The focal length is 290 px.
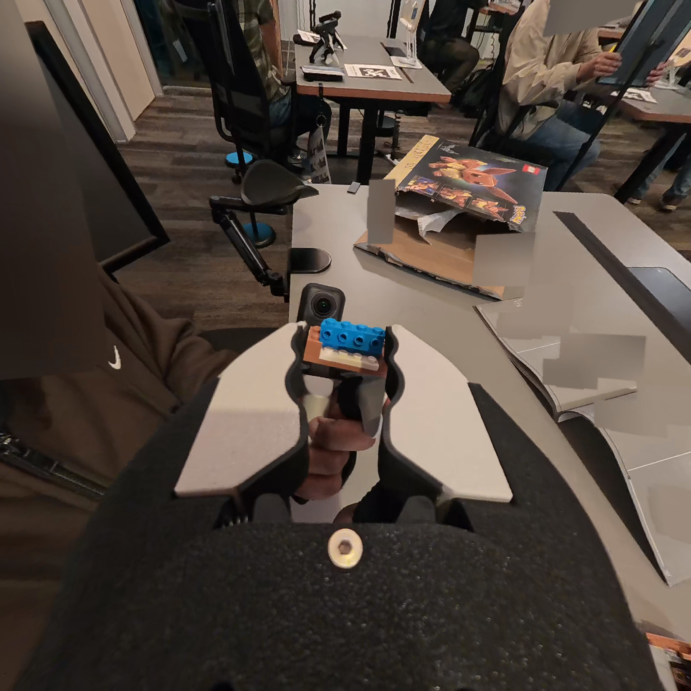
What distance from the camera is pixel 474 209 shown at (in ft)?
1.53

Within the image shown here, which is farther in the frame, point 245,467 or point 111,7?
point 111,7

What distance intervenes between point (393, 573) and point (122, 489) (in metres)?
0.06

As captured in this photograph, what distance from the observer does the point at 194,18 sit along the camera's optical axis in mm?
1312

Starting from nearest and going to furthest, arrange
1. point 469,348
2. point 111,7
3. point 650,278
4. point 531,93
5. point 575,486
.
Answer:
point 575,486 → point 469,348 → point 650,278 → point 531,93 → point 111,7

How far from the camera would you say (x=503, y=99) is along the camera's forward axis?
174.3 cm

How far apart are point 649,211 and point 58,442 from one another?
12.269ft

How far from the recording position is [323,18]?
1.63m

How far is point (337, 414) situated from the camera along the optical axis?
23.3 centimetres

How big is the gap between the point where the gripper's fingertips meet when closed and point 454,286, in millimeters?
382

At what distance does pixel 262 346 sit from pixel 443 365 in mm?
66

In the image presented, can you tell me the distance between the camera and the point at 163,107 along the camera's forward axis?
2939 mm

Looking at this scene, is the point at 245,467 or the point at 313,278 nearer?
the point at 245,467

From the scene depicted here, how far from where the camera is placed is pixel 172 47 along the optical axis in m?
3.41

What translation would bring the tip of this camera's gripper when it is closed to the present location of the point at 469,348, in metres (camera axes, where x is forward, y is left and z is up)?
(0.256, -0.171, -0.012)

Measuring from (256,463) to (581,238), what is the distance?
2.461 ft

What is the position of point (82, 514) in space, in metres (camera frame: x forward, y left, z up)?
(0.194, 0.176, -0.113)

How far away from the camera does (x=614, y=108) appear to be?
145.2cm

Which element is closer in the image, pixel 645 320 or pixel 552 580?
pixel 552 580

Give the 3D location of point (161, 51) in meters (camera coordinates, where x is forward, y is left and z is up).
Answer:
(3.316, 2.110, 3.365)

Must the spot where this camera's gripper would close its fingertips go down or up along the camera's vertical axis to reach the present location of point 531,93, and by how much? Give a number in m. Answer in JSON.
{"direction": "up", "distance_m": 1.327}

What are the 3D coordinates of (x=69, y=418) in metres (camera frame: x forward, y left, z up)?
(0.205, 0.195, -0.052)

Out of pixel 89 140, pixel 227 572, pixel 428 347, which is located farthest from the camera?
pixel 89 140

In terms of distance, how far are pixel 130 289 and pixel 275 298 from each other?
732 mm

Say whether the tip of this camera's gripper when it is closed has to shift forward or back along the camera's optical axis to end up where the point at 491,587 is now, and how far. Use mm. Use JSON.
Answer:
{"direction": "back", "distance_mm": 99}

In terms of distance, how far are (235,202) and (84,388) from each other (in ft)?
1.16

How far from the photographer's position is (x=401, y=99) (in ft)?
4.61
